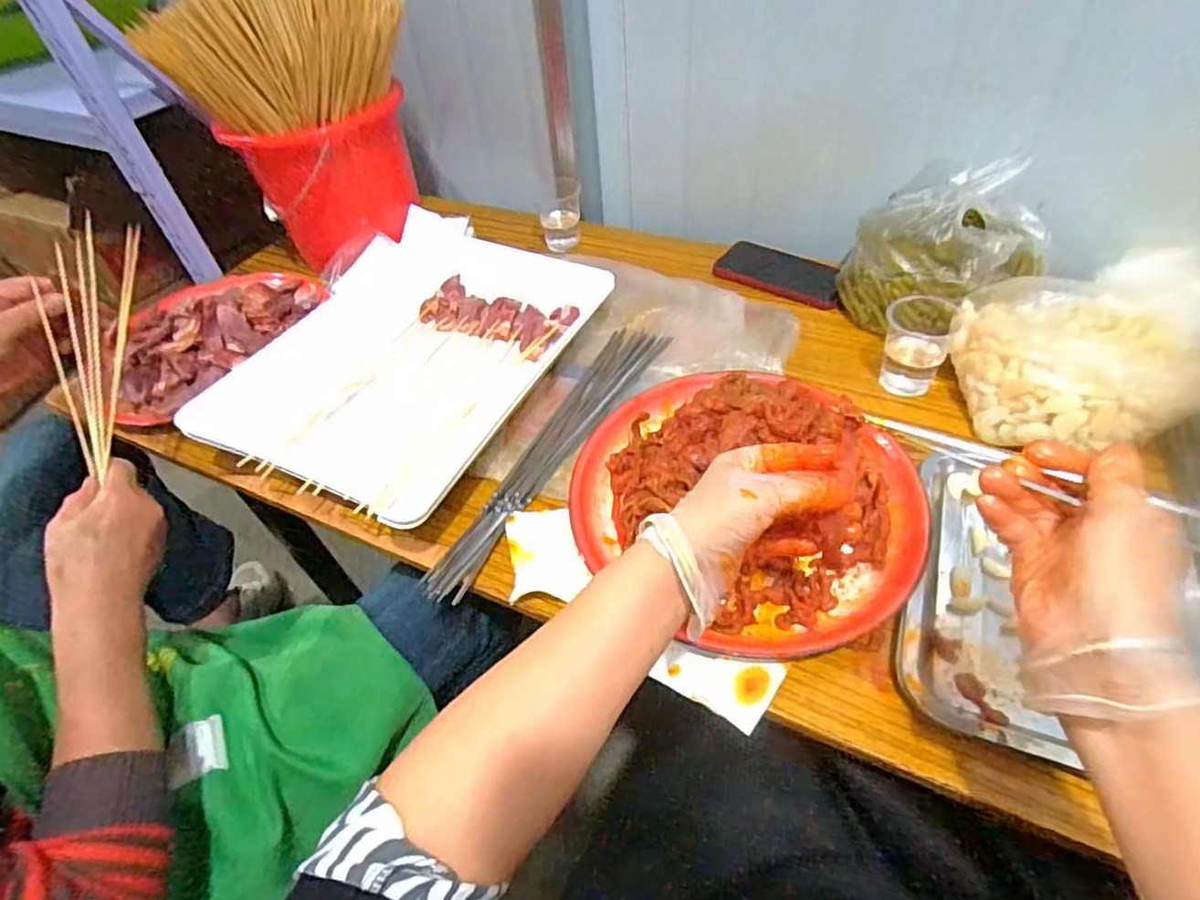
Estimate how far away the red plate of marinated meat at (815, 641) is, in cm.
52.6
